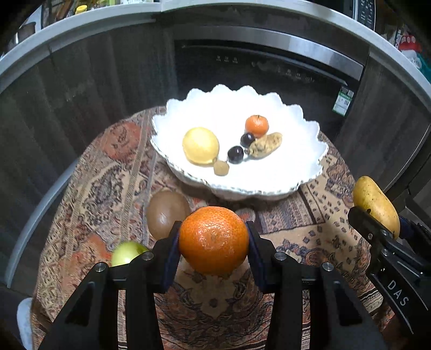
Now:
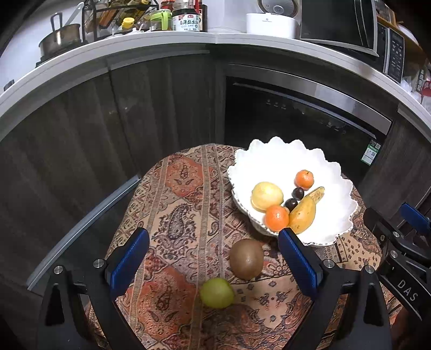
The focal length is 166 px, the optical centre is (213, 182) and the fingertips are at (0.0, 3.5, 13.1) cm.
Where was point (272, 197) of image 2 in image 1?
[205, 144]
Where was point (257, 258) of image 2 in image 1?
[173, 212]
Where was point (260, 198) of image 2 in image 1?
[192, 147]
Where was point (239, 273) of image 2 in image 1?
[153, 233]
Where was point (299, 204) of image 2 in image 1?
[245, 151]
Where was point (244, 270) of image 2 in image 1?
[156, 229]
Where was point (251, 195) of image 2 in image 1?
[183, 146]
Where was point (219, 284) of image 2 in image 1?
[127, 247]
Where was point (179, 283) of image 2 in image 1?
[101, 252]
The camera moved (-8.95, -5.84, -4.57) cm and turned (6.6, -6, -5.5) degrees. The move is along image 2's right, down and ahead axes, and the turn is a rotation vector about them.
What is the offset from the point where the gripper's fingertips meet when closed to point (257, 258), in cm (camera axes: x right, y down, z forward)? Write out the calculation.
In image 1: (173, 212)
Lens distortion: too large to triangulate
Depth by eye ≈ 21.2 cm
Right of the camera ≈ 6.3 cm
Down from the camera ≈ 10.7 cm
From the fingertips = (right, down, depth) - fingertips = (6.3, 10.7, 21.2) - (0.0, 3.5, 13.1) = (6.3, 7.2, 8.1) cm
Between the fingers? no
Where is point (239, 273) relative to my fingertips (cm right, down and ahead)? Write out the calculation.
In image 1: (153, 233)
Lens distortion: too large to triangulate
Depth by eye ≈ 21.0 cm
Right of the camera ≈ 3.7 cm
Down from the camera ≈ 12.9 cm
From the fingertips = (right, down, depth) - fingertips = (3.7, 12.9, 21.0) - (0.0, 3.5, 13.1) = (3.7, 9.4, 7.9) cm
Between the fingers? no
